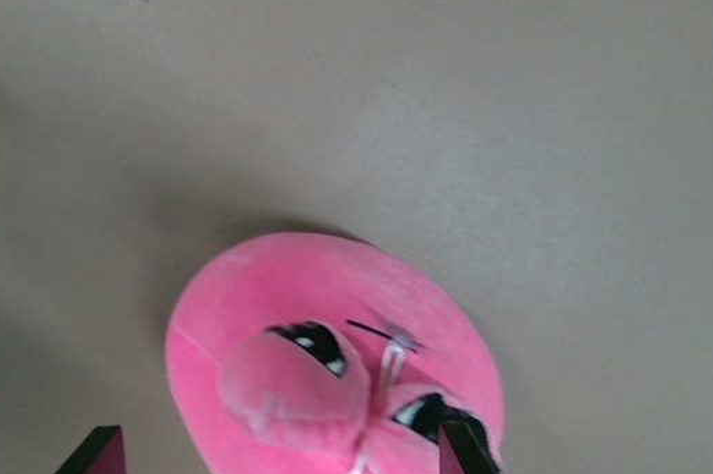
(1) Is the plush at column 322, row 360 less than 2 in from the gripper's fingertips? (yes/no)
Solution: yes
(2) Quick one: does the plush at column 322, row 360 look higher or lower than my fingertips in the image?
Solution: higher
